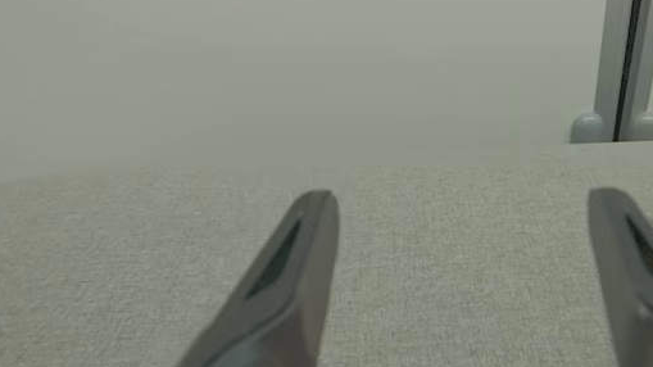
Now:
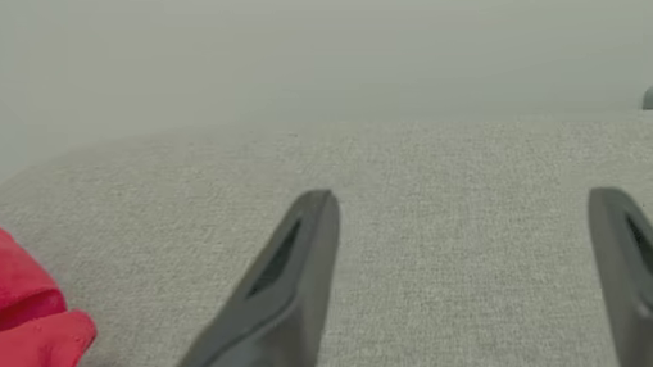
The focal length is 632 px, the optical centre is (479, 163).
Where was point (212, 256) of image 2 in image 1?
[83, 316]
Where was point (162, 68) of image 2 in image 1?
[66, 101]
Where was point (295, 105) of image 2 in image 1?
[212, 139]
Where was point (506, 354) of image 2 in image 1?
out of view
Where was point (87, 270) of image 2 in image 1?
out of view
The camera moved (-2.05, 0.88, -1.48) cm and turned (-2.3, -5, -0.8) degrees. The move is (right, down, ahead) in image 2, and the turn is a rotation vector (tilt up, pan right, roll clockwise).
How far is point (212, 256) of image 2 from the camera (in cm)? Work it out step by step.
Same point in image 1: (83, 316)
Lens distortion: too large to triangulate
Estimated depth ~ 30.1 cm
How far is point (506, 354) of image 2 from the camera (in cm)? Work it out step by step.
Same point in image 1: out of view, so can't triangulate
Estimated depth ~ 24.1 cm
